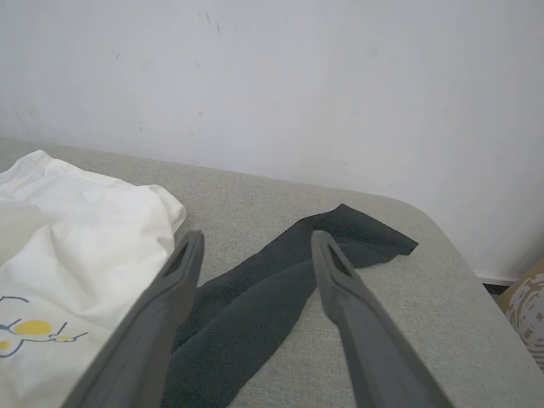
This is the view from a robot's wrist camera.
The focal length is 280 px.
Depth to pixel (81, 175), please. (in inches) About 14.0 in from the camera.
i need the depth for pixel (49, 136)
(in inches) Somewhere near 22.8 in.
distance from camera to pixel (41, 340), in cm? That's 17.8 cm.
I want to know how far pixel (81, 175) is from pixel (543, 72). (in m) About 0.785 m, straight-line.
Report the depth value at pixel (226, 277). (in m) I'd say 0.258 m.
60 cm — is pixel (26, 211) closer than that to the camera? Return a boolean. True
